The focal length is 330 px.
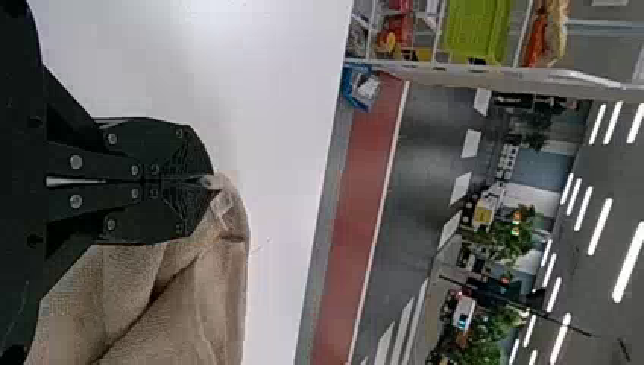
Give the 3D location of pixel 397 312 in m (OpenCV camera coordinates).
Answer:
(1.076, 1.888, 4.712)

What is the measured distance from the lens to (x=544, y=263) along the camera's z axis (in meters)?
10.329

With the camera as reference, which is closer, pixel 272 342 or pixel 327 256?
pixel 272 342

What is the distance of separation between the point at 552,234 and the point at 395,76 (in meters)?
10.743

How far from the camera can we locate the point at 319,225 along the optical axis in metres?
2.177

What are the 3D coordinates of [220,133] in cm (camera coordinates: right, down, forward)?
(-8.6, -4.1, 27.9)

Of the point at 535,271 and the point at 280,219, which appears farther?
the point at 535,271

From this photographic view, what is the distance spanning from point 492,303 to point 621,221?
554.1cm

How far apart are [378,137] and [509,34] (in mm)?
1532

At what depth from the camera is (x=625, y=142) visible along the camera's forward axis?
681.6cm

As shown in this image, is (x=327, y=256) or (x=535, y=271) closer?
(x=327, y=256)

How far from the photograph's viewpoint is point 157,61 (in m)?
0.219

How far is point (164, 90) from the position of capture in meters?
0.229

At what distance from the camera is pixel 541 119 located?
1158.7 cm

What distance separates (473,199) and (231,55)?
30.276 ft

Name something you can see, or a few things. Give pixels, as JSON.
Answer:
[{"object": "towel", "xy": [205, 289]}]

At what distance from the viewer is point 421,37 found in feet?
6.101

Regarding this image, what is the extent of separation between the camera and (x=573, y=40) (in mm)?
1511
